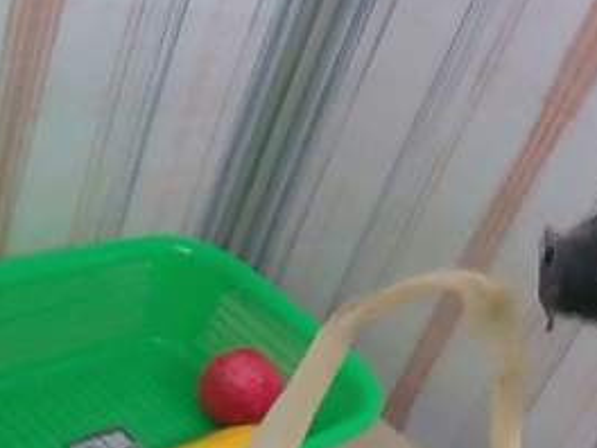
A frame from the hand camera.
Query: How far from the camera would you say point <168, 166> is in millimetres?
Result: 881 mm
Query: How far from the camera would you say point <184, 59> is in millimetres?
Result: 820 mm
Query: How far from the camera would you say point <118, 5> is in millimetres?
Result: 734 mm
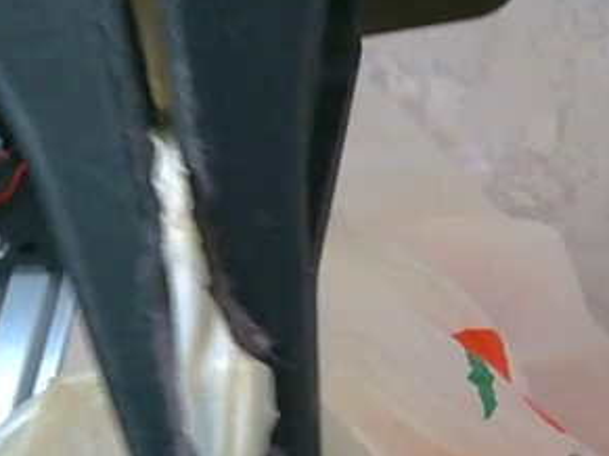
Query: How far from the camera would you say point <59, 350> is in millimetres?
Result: 402 mm
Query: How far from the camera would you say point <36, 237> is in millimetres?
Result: 428 mm
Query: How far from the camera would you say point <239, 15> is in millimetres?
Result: 60 mm
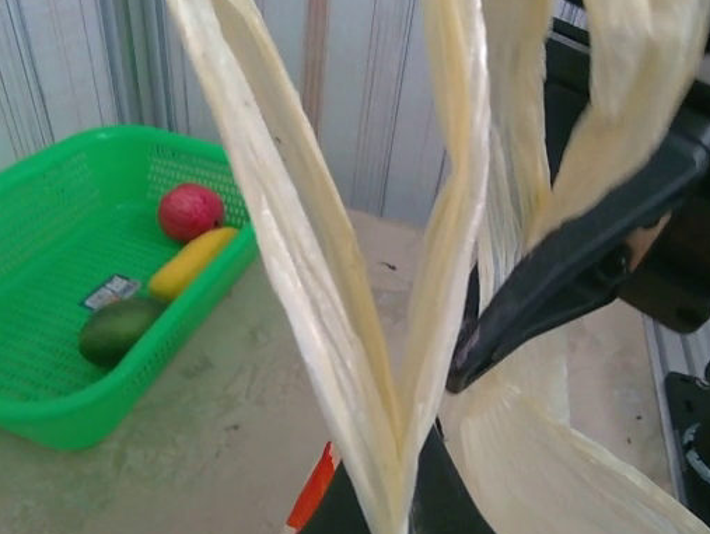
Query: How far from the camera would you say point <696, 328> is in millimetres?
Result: 162 mm
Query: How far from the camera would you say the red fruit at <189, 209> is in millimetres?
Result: 604 mm
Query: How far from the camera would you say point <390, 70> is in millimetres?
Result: 682 mm
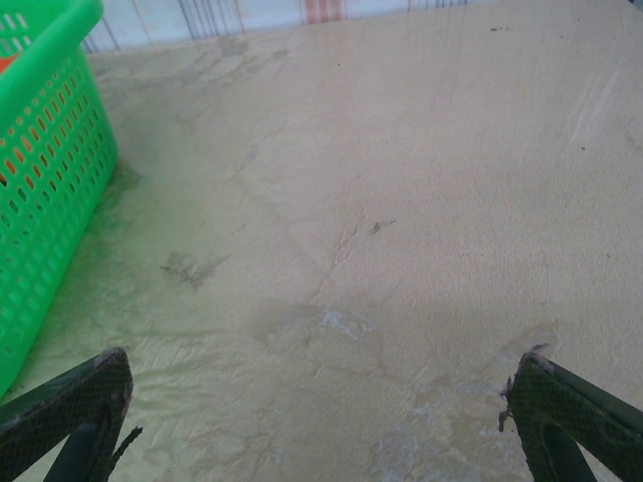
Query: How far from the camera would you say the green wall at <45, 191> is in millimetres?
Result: 193 mm
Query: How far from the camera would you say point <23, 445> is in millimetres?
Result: 63 mm
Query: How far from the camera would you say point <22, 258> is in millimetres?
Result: 178 mm
